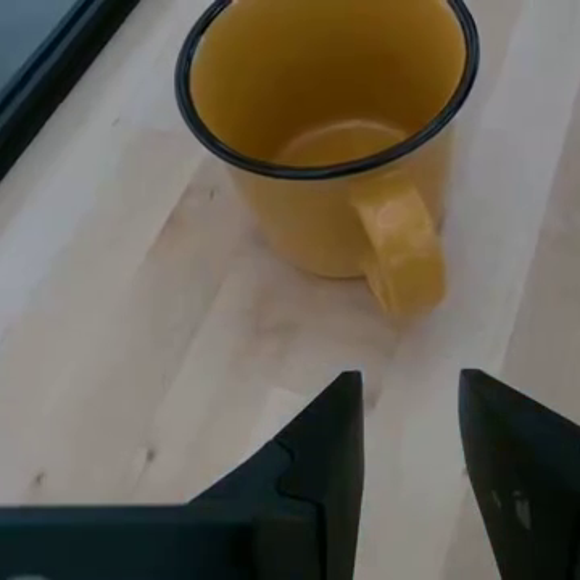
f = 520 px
<question>Where do I need to move, side to side and up and down, to be pointing at the amber mug located at (329, 137)? Roughly is fine.</question>
<answer>Getting the TCP in line with the amber mug located at (329, 137) takes 0.03 meters to the left and 0.04 meters up.</answer>
<question>Where along the depth axis is the amber mug located at (329, 137), counting from the camera? Roughly is fine.</question>
<answer>The z-distance from the camera to the amber mug located at (329, 137) is 0.29 meters.</answer>
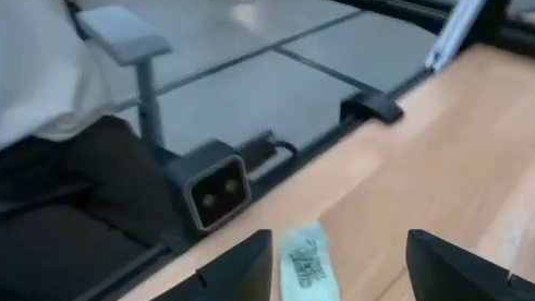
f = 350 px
<question>Where do I need to move, side to side and up and down, to be pointing at the sachet? Roughly is fine.</question>
<answer>Getting the TCP in line with the sachet takes 0.01 meters to the left and 0.07 meters down.</answer>
<question>Where along the depth axis is the sachet, counting from the camera? Roughly is fine.</question>
<answer>The z-distance from the camera to the sachet is 0.21 meters.</answer>
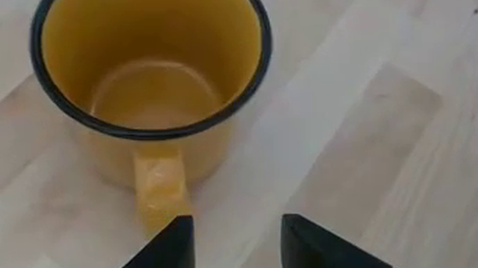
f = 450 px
<question>Where do I need to move, side to side and up and down, to be pointing at the amber mug located at (152, 60)? Roughly is fine.</question>
<answer>Getting the TCP in line with the amber mug located at (152, 60) takes 0.04 meters to the left and 0.01 meters up.</answer>
<question>Where along the depth axis is the amber mug located at (152, 60), counting from the camera? Roughly is fine.</question>
<answer>The z-distance from the camera to the amber mug located at (152, 60) is 0.30 meters.</answer>
